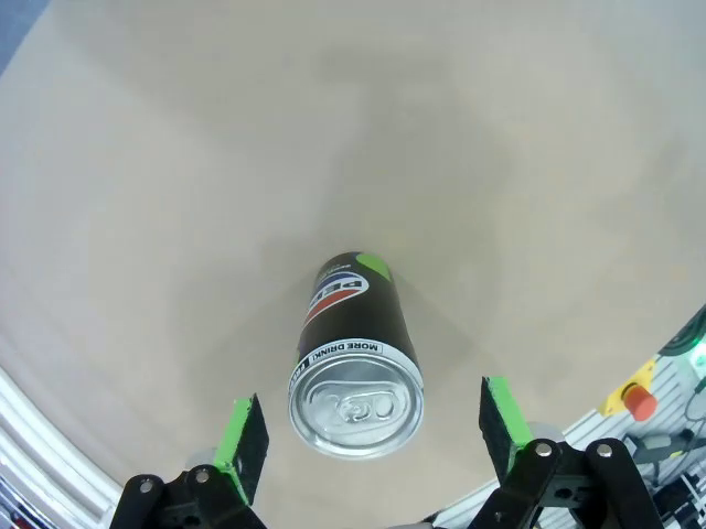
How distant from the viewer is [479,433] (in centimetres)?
32.9

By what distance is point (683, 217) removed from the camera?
0.868 feet

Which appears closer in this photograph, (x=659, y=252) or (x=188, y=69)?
(x=188, y=69)

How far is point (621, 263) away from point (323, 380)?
0.881ft

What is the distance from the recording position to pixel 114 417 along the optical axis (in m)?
0.320

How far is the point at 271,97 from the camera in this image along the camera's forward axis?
23.5cm

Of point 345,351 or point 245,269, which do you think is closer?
point 345,351

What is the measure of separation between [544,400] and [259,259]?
267mm

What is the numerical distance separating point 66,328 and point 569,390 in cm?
45.6

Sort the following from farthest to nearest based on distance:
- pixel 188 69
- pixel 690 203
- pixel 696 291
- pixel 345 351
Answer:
pixel 696 291
pixel 690 203
pixel 188 69
pixel 345 351

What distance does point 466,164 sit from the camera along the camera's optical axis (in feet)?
0.829

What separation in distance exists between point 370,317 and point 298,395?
0.045 m

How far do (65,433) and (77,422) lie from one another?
3.5cm

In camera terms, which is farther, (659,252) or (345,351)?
(659,252)

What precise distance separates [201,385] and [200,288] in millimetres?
87

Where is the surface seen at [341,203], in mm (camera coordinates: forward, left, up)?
(260, 13, 54)

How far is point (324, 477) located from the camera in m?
0.343

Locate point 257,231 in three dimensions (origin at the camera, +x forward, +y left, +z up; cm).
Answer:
(26.5, 7.1, 3.6)

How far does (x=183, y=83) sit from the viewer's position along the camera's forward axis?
0.229m

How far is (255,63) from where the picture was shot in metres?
0.227

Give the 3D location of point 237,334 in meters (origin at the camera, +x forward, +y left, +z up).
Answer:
(0.291, 0.093, -0.038)

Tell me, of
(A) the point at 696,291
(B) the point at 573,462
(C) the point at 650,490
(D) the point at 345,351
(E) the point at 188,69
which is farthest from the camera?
(C) the point at 650,490

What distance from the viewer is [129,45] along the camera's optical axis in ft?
0.706
